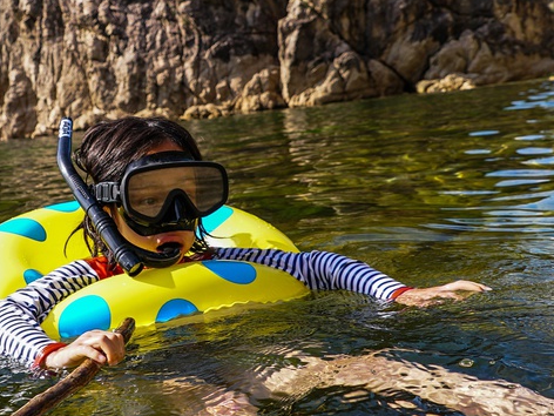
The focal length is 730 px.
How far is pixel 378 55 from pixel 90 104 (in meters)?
10.1

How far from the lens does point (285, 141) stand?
11437 millimetres

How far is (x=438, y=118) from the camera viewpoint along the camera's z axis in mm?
12501

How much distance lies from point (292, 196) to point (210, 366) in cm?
391

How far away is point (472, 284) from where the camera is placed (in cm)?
292

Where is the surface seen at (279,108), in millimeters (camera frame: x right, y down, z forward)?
(50, -3159, 23580)

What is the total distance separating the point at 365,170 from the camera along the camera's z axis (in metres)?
7.35

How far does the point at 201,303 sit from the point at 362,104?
17740 mm

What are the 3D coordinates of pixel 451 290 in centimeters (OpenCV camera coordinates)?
(62, 30, 291)

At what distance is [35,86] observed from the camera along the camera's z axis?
88.0 feet

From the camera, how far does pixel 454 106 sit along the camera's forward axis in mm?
14925

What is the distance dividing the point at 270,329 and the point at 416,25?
73.1 feet

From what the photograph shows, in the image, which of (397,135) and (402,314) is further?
(397,135)

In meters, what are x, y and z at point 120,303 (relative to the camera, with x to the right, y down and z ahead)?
(-0.59, 0.36, 2.73)

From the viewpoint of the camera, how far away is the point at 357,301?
9.99 ft

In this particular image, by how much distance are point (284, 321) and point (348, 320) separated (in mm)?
232

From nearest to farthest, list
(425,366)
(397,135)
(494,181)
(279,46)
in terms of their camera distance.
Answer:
1. (425,366)
2. (494,181)
3. (397,135)
4. (279,46)

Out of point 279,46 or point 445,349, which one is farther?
point 279,46

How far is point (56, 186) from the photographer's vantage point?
836cm

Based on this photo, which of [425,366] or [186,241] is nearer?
[425,366]

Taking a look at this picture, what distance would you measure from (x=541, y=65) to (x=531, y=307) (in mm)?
22854

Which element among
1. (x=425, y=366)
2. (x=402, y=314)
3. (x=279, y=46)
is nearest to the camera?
(x=425, y=366)

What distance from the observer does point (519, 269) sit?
3.48 m
